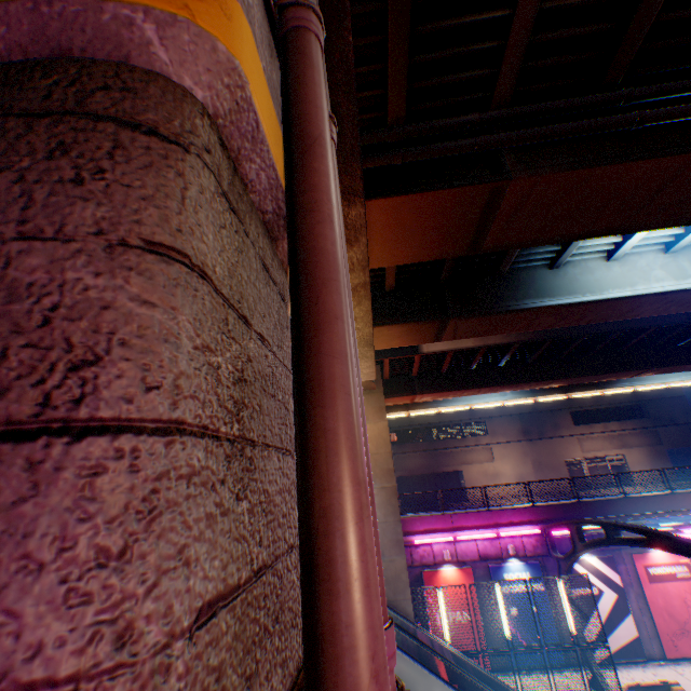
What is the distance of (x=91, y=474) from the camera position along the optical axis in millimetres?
614

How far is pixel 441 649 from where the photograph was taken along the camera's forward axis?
44.7 ft

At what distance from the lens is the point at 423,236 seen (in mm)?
6945

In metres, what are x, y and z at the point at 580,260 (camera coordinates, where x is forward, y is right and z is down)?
(11.05, 7.51, -2.71)

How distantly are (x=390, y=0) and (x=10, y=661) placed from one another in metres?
6.49

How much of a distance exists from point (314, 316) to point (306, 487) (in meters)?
0.49

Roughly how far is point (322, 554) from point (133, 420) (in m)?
0.54

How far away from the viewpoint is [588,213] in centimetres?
674

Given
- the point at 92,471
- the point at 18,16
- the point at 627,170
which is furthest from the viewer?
the point at 627,170

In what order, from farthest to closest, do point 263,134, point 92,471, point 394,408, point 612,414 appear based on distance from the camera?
1. point 612,414
2. point 394,408
3. point 263,134
4. point 92,471

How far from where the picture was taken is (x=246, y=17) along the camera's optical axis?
4.28ft

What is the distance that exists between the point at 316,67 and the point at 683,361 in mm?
27618

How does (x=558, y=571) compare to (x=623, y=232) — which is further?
(x=558, y=571)

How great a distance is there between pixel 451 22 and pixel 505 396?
2489cm

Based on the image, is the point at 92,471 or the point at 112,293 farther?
the point at 112,293

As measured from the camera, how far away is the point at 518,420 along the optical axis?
1590 inches

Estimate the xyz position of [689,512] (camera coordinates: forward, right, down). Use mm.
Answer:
(14906, 14836, 7197)

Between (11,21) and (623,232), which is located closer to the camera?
(11,21)

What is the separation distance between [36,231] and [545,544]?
22963 mm

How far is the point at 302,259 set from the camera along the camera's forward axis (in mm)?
1157

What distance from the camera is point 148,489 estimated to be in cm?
66

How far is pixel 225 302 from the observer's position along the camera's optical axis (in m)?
1.06

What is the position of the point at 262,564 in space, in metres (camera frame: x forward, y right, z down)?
(1.10, -0.26, 0.70)
